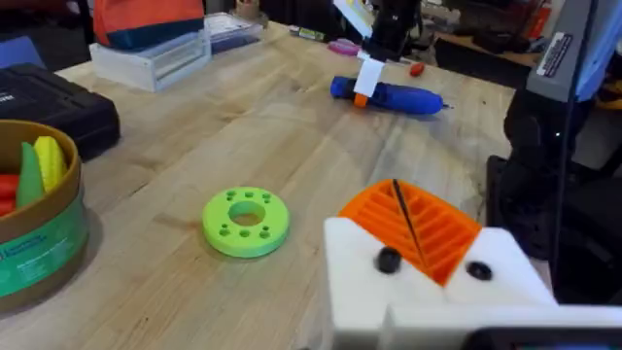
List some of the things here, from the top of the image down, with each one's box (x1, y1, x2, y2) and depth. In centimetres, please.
1. orange and teal bag: [93, 0, 204, 51], 53.3 cm
2. clear plastic organizer: [205, 13, 262, 54], 76.9 cm
3. pink plastic object: [328, 39, 360, 56], 89.0 cm
4. small red object: [410, 62, 425, 77], 83.2 cm
5. black plastic case: [0, 64, 121, 160], 41.0 cm
6. blue cordless screwdriver: [330, 76, 447, 115], 63.5 cm
7. brown round container: [0, 121, 88, 312], 25.1 cm
8. yellow toy corn: [34, 136, 67, 192], 28.1 cm
9. green toy vegetable: [17, 142, 45, 208], 26.4 cm
10. green plastic ring: [202, 187, 290, 258], 33.7 cm

